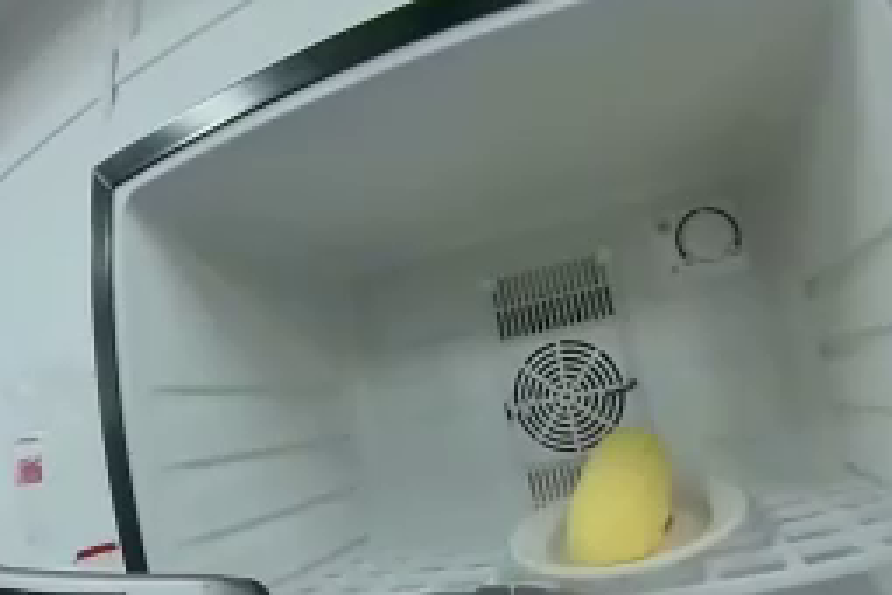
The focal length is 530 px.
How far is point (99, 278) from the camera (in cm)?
23.4
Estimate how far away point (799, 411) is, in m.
0.34
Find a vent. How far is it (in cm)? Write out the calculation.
Pixel: (568, 295)
Edge pixels: (494, 313), (606, 285)
Apparent size = √((606 − 494)² + (313 − 285)²) = 115 px
True size ≈ 8.6 cm
Distance from the camera = focal length × true size ÷ apparent size = 530 × 8.6 ÷ 115 = 39.6 cm
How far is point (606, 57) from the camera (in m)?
0.22
